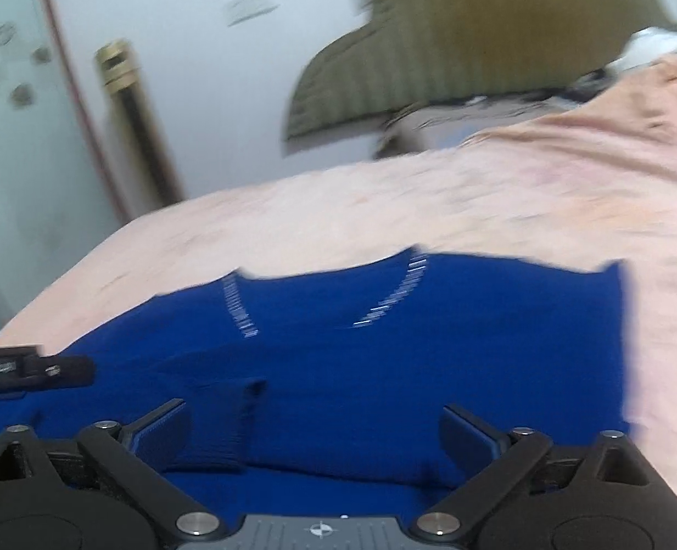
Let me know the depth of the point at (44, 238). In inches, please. 40.9 inches
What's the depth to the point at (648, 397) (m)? 0.168 metres
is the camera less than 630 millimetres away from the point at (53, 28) nope
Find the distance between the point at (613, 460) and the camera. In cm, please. 7.1 centimetres
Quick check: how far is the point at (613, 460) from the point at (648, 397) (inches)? 5.7 inches
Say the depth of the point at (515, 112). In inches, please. 41.1 inches
